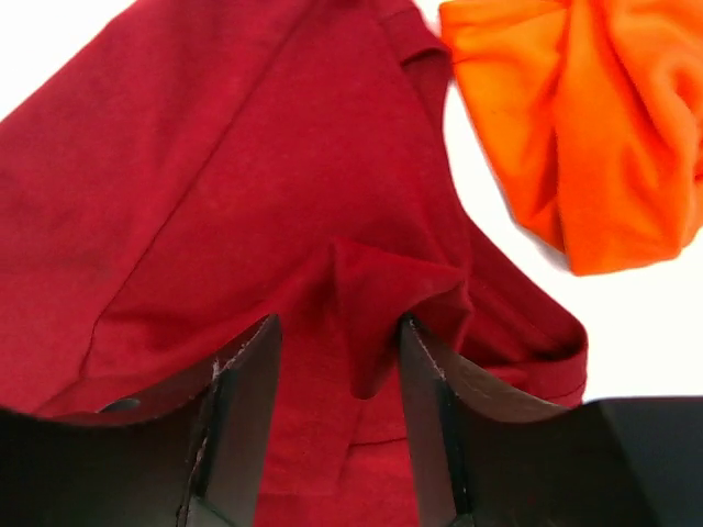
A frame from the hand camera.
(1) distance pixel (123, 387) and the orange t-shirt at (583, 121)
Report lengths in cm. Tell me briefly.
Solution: ~23.4 cm
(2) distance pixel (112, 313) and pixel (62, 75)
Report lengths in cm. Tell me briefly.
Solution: ~11.0 cm
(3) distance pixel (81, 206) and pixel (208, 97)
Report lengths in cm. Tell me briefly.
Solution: ~7.7 cm
